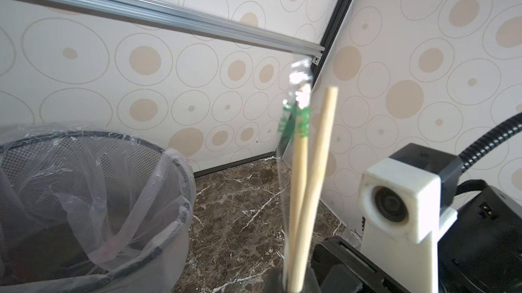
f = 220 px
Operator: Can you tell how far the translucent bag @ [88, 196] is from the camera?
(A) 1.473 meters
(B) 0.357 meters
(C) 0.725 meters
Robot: B
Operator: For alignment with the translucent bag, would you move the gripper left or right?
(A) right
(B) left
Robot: B
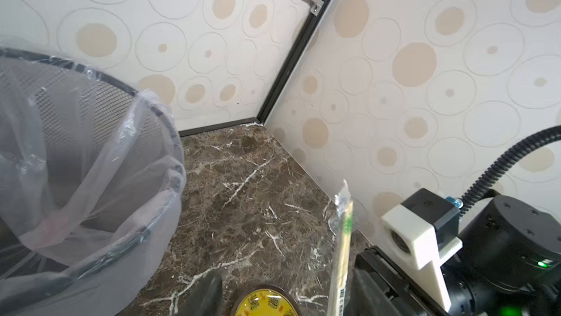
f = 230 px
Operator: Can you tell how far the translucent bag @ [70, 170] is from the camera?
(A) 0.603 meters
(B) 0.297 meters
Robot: B
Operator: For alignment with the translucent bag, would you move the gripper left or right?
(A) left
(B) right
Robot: A
